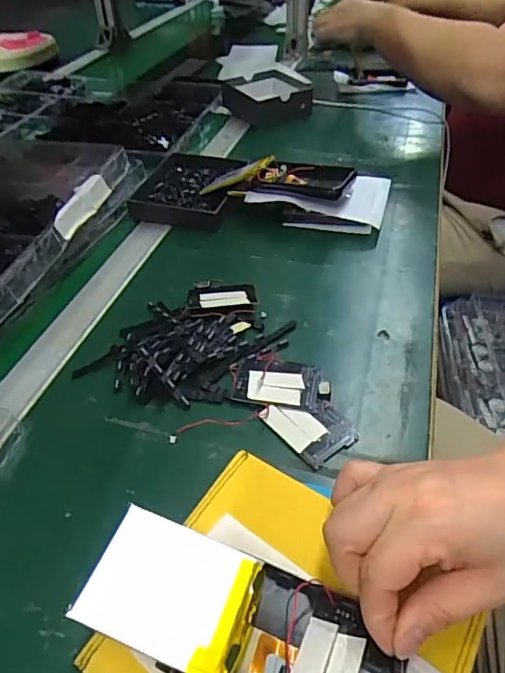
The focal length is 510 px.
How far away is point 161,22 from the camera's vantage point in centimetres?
184.2

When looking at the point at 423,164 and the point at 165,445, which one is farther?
the point at 423,164

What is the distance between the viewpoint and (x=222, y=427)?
0.37m

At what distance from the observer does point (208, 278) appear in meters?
0.51

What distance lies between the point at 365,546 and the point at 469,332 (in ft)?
2.01

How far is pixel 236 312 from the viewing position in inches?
18.01

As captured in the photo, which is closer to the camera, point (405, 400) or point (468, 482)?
point (468, 482)

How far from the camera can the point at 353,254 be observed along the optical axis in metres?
0.54

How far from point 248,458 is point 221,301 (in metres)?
0.17

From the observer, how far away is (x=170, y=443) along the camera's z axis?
1.207 feet

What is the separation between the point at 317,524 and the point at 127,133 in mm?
661

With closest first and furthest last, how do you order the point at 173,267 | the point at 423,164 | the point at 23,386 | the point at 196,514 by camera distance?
the point at 196,514
the point at 23,386
the point at 173,267
the point at 423,164

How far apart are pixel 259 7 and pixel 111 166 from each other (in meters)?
1.25

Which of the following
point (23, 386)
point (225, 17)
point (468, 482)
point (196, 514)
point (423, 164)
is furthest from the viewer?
point (225, 17)

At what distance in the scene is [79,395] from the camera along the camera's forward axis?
40.4 cm

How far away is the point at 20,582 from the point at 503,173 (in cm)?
83.1

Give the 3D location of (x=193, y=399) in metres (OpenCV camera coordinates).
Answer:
(-0.046, 0.049, 0.395)

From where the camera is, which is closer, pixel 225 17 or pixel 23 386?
pixel 23 386

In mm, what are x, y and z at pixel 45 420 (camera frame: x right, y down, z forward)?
(-157, 64, 386)

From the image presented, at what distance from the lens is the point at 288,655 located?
0.851 ft

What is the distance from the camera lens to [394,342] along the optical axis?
43.7 centimetres

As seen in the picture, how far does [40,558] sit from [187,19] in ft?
6.33

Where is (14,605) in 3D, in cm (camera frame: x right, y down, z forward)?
(-13.5, 15.2, 28.8)
